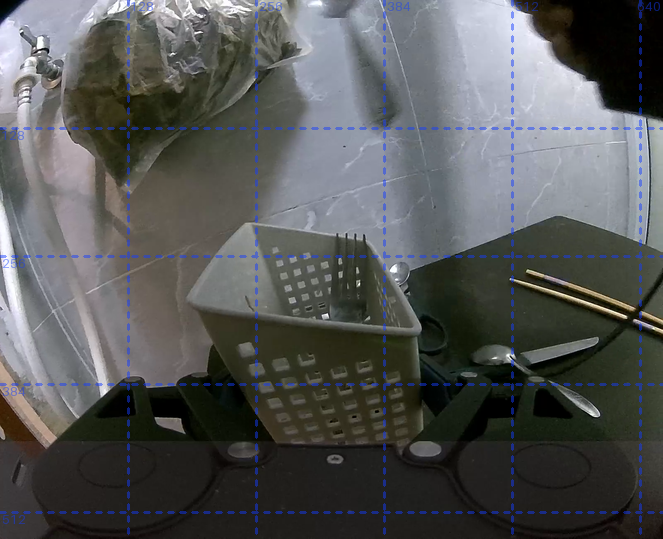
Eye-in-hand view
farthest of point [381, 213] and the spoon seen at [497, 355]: Point [381, 213]
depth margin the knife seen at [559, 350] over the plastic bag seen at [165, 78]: 2.1 inches
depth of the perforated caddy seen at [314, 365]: 4.1 inches
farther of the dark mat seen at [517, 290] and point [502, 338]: The dark mat seen at [517, 290]
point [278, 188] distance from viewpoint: 14.8 inches
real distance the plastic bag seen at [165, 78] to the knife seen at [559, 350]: 16.4 inches
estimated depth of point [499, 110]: 16.0 inches
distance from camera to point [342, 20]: 12.0 inches
